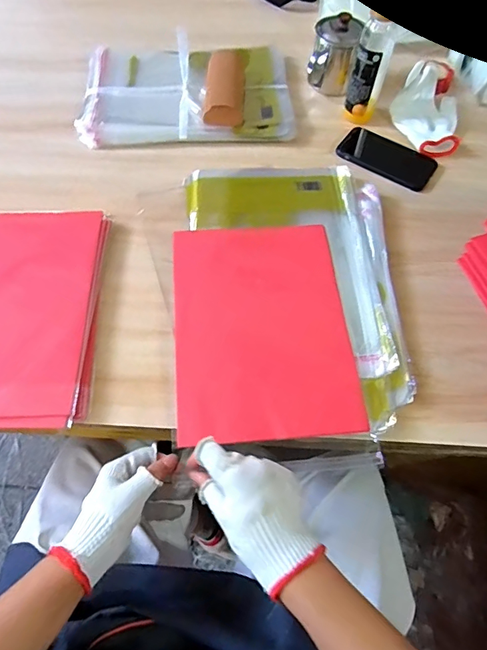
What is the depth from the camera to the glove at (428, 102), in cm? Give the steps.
Opposite edges: (430, 59), (431, 157)
True size across the view ≈ 16.5 cm
Size in pixels = √((431 − 430)² + (157 − 59)²) = 98 px
Focal length ≈ 440 px
Depth = focal length × true size ÷ size in pixels = 440 × 16.5 ÷ 98 = 74.1 cm
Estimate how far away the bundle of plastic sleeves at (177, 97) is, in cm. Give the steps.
Opposite edges: (74, 121), (294, 112)
True size across the view ≈ 37.4 cm
Size in pixels = √((294 − 74)² + (121 − 112)²) = 220 px
Depth = focal length × true size ÷ size in pixels = 440 × 37.4 ÷ 220 = 74.8 cm
